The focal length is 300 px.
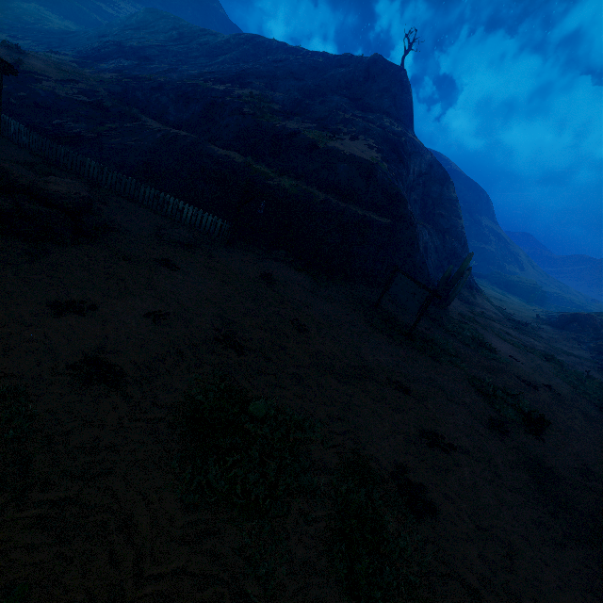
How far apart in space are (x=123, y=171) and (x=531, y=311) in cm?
5523

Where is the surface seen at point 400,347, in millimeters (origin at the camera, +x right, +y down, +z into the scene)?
(3696, 1699, 11211)

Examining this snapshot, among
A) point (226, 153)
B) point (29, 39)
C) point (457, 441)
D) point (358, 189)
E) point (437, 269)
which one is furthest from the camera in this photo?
point (29, 39)

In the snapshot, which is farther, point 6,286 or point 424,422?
point 424,422

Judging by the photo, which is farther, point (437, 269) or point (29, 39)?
point (29, 39)

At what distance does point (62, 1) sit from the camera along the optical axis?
68.4m

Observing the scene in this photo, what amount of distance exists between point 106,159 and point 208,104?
38.9 ft

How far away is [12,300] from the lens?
5500 millimetres

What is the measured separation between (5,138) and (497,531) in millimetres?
24127

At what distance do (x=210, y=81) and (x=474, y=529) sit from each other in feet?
126

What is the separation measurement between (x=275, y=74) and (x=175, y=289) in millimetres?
36800

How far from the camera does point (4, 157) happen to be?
1314 cm

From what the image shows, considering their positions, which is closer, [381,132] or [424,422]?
[424,422]

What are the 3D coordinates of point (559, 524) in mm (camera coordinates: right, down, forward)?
(4955, 4284, 5797)

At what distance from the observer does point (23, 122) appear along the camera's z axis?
19.0m

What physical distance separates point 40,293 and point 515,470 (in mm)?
10886

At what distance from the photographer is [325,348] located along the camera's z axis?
875 cm

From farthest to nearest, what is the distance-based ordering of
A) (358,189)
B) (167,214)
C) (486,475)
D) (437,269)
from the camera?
(437,269), (358,189), (167,214), (486,475)

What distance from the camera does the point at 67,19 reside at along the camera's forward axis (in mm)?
68188

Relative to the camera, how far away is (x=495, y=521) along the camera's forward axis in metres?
5.22

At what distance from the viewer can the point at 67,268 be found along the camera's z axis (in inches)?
281

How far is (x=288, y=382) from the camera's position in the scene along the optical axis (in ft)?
21.4

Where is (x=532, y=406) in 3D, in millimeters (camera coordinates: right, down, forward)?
(8355, 3795, 10891)
